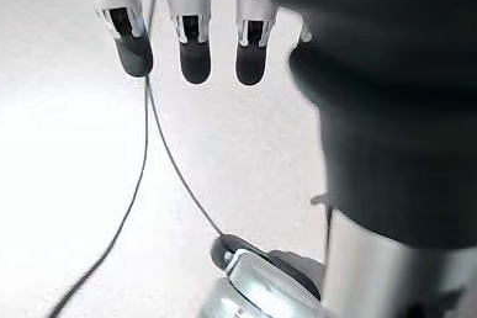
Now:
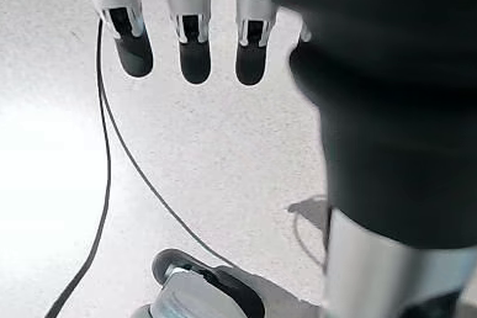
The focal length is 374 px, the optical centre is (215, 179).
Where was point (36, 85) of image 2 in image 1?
[93, 81]
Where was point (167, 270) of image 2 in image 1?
[225, 254]
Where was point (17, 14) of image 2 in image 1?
[73, 12]
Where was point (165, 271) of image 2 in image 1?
[224, 255]
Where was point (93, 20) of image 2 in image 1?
hidden
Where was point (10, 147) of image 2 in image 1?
[72, 141]
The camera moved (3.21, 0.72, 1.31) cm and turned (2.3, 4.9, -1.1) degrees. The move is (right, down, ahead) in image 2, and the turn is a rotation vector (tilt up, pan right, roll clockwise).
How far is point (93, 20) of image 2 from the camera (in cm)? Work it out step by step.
In image 1: hidden, so can't triangulate
Estimated depth ≈ 65.5 cm
